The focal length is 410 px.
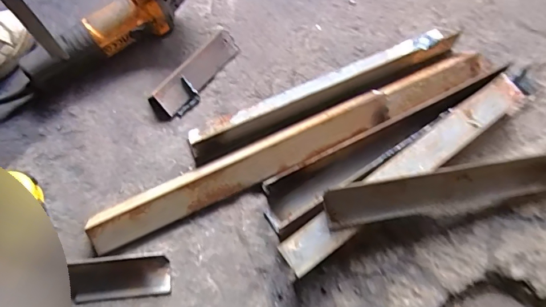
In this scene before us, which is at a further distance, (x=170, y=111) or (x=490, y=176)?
(x=170, y=111)

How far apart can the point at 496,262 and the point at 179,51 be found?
50.2cm

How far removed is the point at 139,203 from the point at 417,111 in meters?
0.354

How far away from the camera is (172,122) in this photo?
56.6cm

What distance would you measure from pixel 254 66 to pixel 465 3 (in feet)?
1.128

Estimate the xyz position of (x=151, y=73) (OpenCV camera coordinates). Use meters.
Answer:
(-0.178, -0.116, 0.606)

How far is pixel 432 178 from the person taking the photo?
1.537 ft

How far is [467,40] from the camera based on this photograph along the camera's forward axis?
1.986 feet

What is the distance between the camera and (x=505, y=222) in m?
0.486

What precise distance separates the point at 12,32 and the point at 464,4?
0.685 metres

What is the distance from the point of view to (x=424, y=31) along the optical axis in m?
0.609

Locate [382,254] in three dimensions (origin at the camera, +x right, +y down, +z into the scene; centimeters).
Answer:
(12.7, 11.6, 47.9)

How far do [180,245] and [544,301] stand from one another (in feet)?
1.351

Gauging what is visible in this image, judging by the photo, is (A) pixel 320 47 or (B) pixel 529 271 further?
(A) pixel 320 47

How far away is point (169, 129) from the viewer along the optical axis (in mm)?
565

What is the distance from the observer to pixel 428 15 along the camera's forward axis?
24.76 inches

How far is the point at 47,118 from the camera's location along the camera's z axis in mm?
584

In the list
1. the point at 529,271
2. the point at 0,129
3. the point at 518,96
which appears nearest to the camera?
the point at 529,271

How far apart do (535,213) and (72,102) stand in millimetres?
624

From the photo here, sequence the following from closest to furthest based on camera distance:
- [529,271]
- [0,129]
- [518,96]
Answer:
[529,271] < [518,96] < [0,129]

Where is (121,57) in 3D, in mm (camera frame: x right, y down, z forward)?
(-228, -144, 621)

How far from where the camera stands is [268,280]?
47.1cm

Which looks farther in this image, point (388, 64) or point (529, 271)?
point (388, 64)
